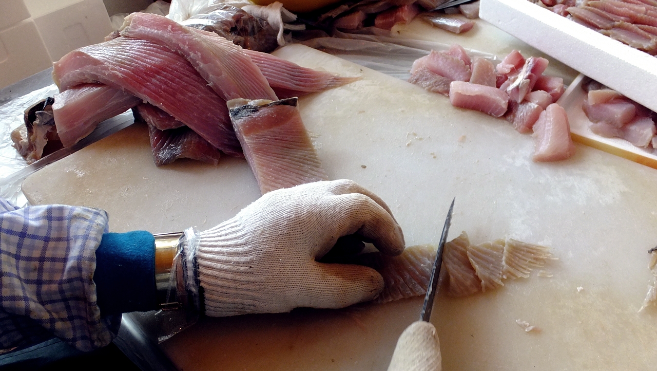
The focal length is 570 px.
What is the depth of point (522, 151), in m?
0.659
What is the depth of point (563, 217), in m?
0.579
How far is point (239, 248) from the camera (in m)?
0.490
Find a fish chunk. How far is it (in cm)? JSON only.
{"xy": [204, 56], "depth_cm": 69.0}
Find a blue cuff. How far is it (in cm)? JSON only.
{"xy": [126, 273], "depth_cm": 46.9}
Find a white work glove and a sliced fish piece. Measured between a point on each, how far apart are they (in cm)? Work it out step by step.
White work glove: at (293, 251), depth ~ 49.3 cm
Sliced fish piece: at (152, 84), depth ~ 68.6 cm
Offset in the image plane ~ 25.4 cm
Depth offset = 68.6 - 49.3 = 19.3 cm
Total distance = sqrt(offset in the image plane**2 + depth offset**2) = sqrt(25.4**2 + 19.3**2) = 31.9 cm
